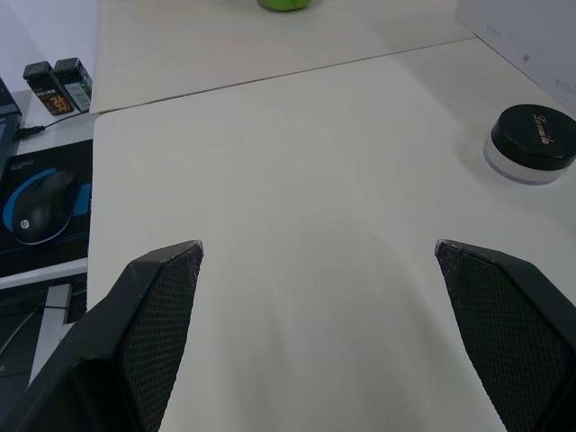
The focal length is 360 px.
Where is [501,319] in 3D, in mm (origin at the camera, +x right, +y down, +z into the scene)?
(45, 22, 72)

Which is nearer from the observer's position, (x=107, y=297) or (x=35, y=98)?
(x=107, y=297)

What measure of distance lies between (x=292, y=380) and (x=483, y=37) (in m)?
0.35

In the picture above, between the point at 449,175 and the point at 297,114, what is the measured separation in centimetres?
12.5

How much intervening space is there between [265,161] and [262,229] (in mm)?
61

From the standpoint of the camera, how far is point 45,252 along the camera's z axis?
0.40 m

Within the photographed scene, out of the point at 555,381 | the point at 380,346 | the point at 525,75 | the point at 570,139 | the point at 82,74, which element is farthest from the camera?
the point at 82,74

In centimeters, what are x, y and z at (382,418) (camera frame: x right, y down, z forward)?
(3.9, 8.1, 14.0)

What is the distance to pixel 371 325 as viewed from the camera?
6.85 inches

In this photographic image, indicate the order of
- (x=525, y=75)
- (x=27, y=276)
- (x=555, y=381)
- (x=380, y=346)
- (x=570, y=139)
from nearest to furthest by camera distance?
(x=555, y=381), (x=380, y=346), (x=570, y=139), (x=525, y=75), (x=27, y=276)

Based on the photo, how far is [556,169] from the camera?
0.713 feet

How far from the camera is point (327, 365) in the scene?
6.50 inches

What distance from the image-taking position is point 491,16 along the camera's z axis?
12.43 inches

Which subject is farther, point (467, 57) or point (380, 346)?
point (467, 57)

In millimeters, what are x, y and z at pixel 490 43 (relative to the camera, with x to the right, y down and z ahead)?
(194, -159, 327)

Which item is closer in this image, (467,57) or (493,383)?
(493,383)

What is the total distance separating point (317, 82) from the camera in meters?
0.31

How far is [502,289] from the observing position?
7.2cm

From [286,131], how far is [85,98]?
0.41 metres

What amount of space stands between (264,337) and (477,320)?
118 mm

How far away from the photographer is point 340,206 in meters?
0.23

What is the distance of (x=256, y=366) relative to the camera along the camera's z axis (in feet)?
0.56

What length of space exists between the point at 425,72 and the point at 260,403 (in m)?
0.29
